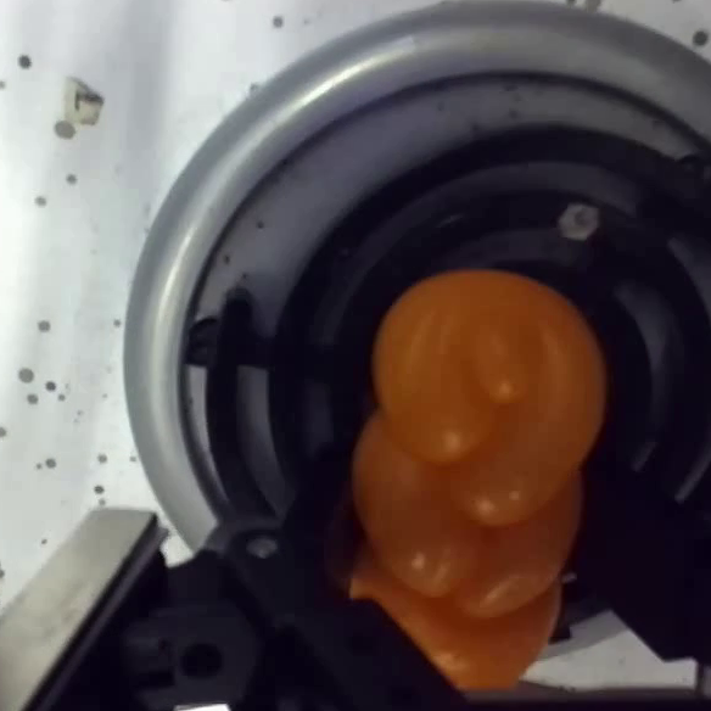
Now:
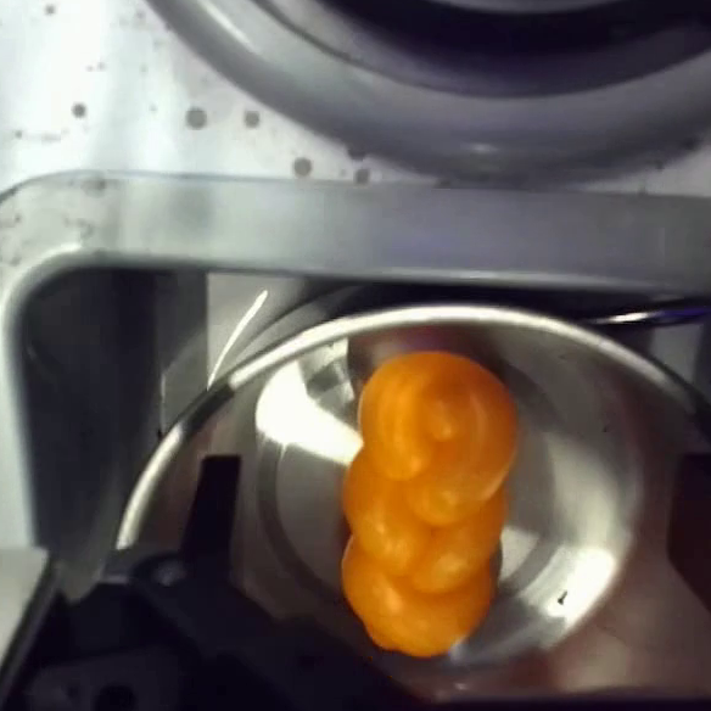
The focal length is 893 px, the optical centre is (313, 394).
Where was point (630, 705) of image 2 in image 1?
on the gripper
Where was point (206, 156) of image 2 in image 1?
hidden
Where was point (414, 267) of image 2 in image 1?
hidden
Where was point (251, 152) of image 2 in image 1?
hidden
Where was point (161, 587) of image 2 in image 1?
on the gripper
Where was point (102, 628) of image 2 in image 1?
on the gripper
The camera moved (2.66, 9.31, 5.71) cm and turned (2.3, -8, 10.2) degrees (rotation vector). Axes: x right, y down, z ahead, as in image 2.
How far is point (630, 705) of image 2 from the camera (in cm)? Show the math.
Same point in image 1: it moves with the camera, so can't triangulate
Depth by eye ≈ 9.4 cm
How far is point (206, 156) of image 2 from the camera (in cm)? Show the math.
Same point in image 1: hidden, so can't triangulate
Depth by eye ≈ 14.0 cm
